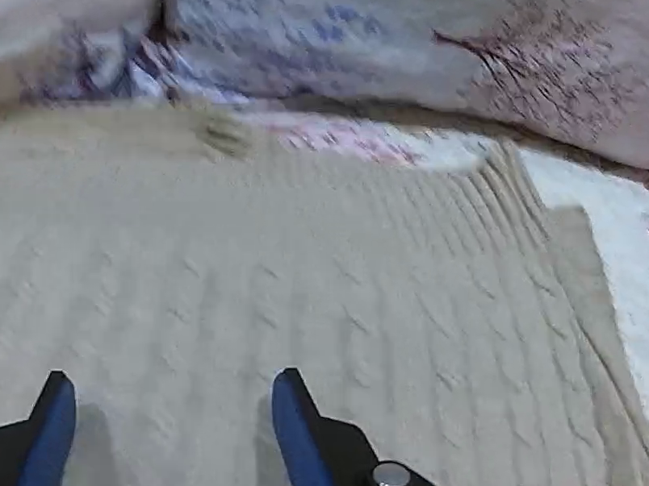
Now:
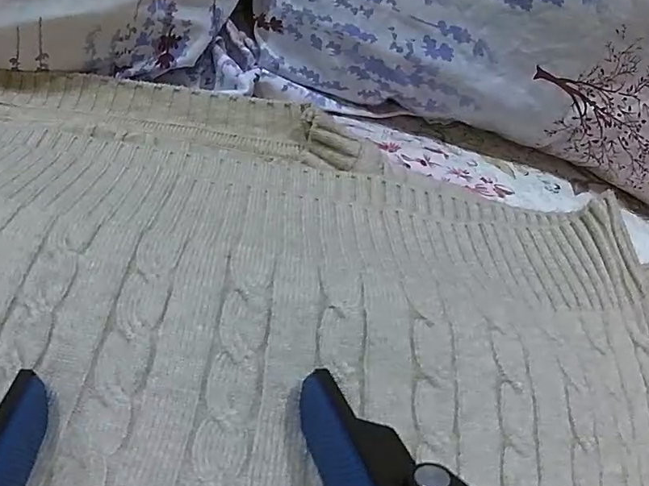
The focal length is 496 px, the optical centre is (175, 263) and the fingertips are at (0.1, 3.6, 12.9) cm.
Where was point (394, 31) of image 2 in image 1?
[284, 23]
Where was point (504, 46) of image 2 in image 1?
[395, 18]
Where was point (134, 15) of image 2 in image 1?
[51, 49]
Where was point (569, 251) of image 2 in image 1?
[466, 201]
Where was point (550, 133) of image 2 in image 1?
[464, 94]
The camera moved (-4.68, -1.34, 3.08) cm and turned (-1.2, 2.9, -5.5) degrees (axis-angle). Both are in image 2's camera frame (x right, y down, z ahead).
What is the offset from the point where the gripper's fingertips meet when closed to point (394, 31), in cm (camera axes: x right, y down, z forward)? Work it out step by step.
Same point in image 1: (284, 23)
Lens distortion: too large to triangulate
Depth ≈ 20.0 cm
Right of the camera ≈ 10.4 cm
Down from the camera ≈ -11.1 cm
From the fingertips = (right, down, depth) - fingertips = (10.4, -11.1, 20.0) - (0.1, 3.6, 12.9) = (10.3, -14.7, 7.1) cm
Between the fingers? no
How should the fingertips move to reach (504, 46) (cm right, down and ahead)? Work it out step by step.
Same point in image 1: (395, 18)
Lens distortion: too large to triangulate
Depth ≈ 18.5 cm
Right of the camera ≈ 16.0 cm
Down from the camera ≈ -10.6 cm
From the fingertips = (right, down, depth) - fingertips = (16.0, -10.6, 18.5) - (0.1, 3.6, 12.9) = (15.9, -14.2, 5.6) cm
Between the fingers? no
